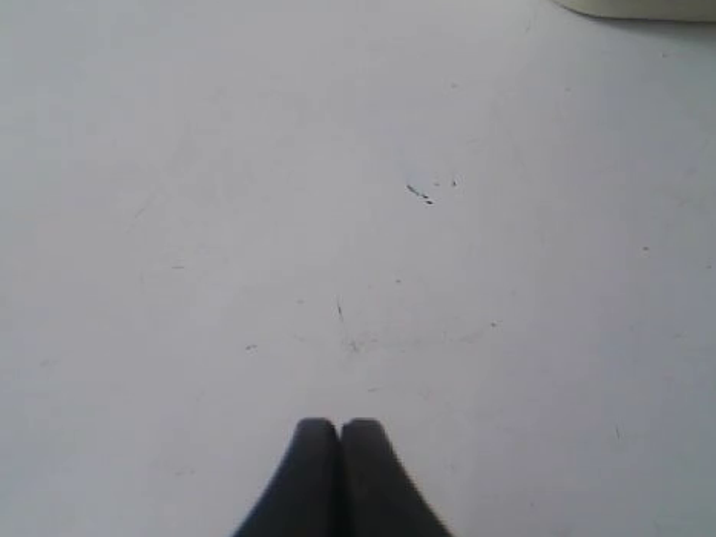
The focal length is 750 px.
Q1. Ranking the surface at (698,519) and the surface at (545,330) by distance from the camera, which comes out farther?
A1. surface at (545,330)

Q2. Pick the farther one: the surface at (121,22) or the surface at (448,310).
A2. surface at (121,22)

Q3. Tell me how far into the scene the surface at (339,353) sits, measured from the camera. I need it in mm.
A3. 276

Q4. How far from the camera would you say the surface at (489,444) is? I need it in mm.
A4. 254

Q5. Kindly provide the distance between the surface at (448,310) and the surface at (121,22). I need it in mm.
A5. 252

